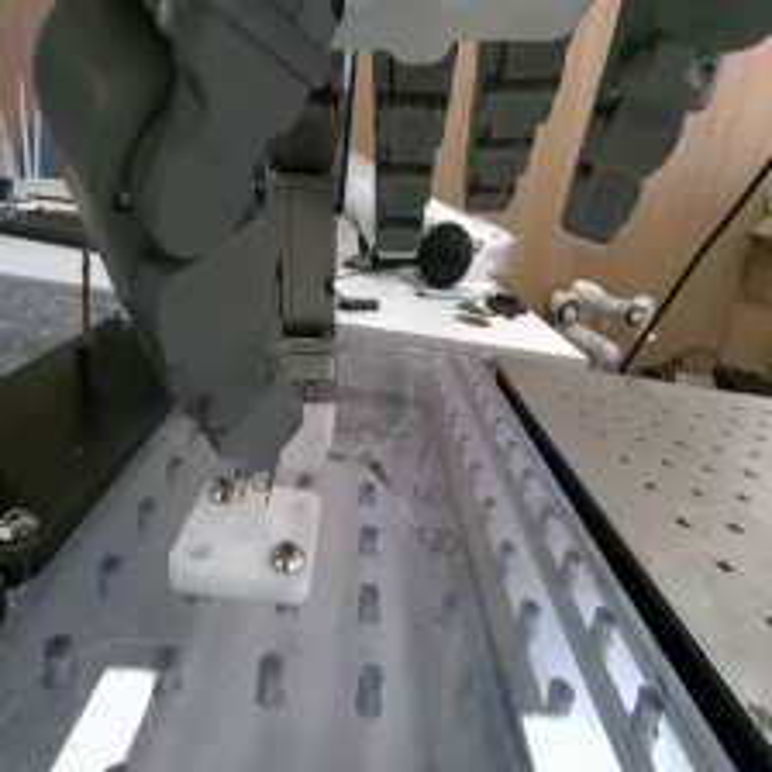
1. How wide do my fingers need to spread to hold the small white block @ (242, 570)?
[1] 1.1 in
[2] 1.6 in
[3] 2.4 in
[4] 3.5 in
2
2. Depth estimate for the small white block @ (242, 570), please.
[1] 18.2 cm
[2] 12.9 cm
2
